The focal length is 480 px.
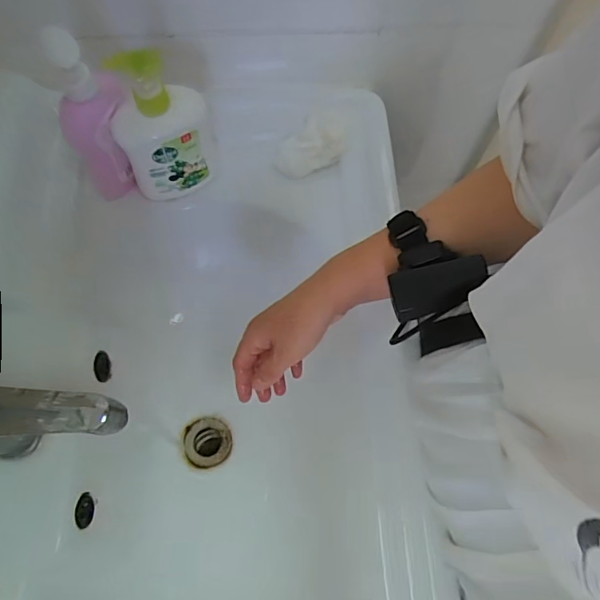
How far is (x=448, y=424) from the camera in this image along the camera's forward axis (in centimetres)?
35.1

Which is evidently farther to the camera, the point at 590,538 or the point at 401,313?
the point at 401,313

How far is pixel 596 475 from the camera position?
0.191 meters

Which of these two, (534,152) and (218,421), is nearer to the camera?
(534,152)

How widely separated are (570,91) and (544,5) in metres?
0.361

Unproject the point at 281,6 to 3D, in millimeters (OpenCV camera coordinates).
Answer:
(-19, -294, 484)

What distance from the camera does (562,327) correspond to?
225 mm

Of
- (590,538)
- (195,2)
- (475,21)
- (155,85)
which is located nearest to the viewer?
(590,538)

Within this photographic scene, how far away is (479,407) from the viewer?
0.324 m

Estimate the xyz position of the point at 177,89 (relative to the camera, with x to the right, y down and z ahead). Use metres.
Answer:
(-0.116, -0.200, 0.459)

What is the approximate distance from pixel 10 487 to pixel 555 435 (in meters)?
0.468

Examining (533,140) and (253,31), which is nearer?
(533,140)

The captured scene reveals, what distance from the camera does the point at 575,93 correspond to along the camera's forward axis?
0.874 feet

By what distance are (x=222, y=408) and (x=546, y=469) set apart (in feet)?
1.456

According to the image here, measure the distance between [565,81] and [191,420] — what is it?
20.17 inches

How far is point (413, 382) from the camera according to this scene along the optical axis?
1.286ft

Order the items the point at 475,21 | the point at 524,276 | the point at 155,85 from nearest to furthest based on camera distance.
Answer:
the point at 524,276 → the point at 155,85 → the point at 475,21

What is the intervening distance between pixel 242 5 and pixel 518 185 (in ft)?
1.115

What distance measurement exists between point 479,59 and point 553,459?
0.540 meters

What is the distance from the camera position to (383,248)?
376mm

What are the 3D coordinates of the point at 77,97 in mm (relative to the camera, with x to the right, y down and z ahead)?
(-202, -183, 438)

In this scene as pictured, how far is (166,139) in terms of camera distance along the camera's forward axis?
46.6cm

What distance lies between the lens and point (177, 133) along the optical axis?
468 mm
